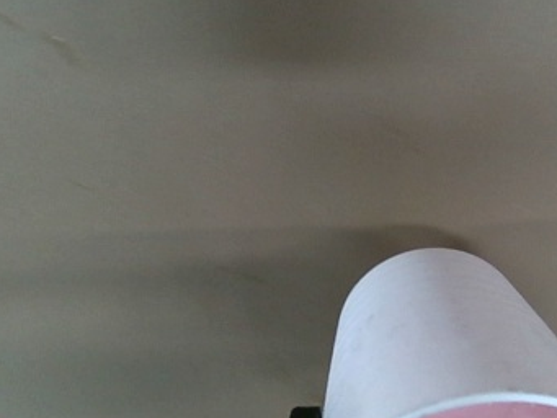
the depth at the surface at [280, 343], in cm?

Looks like 23.0 cm.

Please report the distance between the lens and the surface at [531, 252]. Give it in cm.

Somewhere near 20.6 cm.

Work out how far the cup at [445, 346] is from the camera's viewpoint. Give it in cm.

Depth: 13.0 cm.

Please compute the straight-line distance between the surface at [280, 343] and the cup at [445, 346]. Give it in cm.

Around 10.7 cm.

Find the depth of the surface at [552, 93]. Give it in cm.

Its depth is about 18.1 cm.

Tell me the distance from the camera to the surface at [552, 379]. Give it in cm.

11.7 cm or so.

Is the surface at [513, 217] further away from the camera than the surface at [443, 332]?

Yes.

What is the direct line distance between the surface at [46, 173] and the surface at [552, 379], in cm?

About 15.9 cm.

